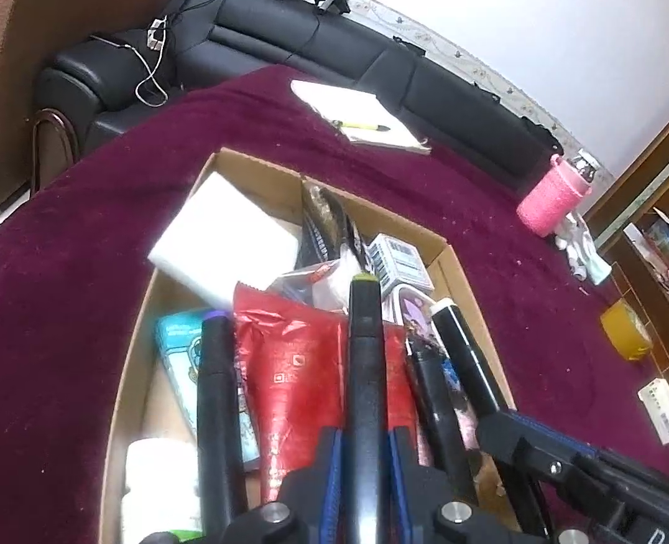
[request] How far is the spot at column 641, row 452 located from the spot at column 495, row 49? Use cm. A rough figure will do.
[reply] Straight line: 170 centimeters.
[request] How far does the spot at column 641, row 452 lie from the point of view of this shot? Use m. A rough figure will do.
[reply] That's 0.33 meters.
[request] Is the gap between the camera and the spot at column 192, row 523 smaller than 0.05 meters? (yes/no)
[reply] No
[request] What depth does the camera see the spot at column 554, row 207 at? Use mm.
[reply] 602 millimeters or so.
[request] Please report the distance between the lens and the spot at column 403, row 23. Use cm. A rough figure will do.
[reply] Roughly 141 centimeters.
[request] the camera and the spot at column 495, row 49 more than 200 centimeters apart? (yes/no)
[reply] No
